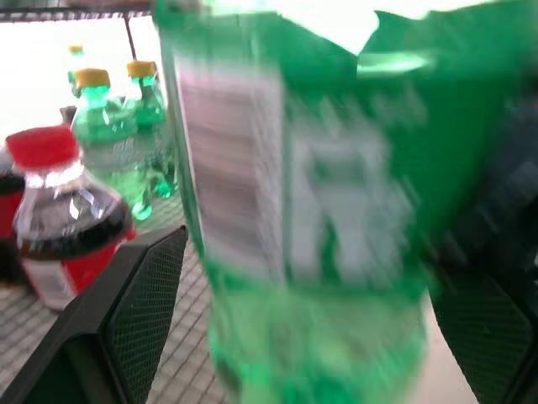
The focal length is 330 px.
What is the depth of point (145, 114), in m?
0.367
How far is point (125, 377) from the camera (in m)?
0.061
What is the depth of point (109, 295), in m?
0.061
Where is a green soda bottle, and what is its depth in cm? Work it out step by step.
Position in the image: (145, 97)
Edges: (134, 60), (165, 196)
Apparent size = √((165 - 134)² + (196 - 60)²) = 139 px
True size ≈ 16.1 cm
Distance from the camera = focal length · true size / apparent size = 330 · 16.1 / 139 = 38.2 cm
